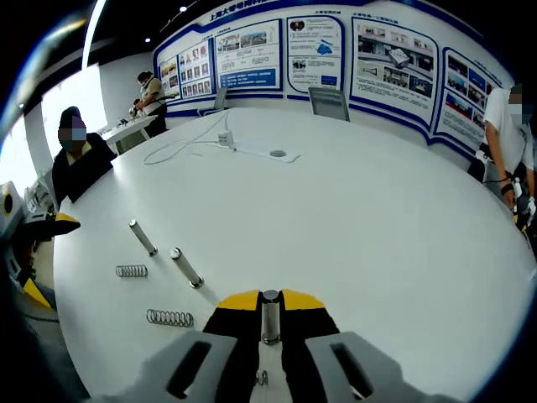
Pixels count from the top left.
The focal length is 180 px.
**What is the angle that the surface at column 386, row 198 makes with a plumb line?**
90°.

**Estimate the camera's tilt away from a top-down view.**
51°.

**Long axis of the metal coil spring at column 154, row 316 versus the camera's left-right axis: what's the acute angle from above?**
8°.

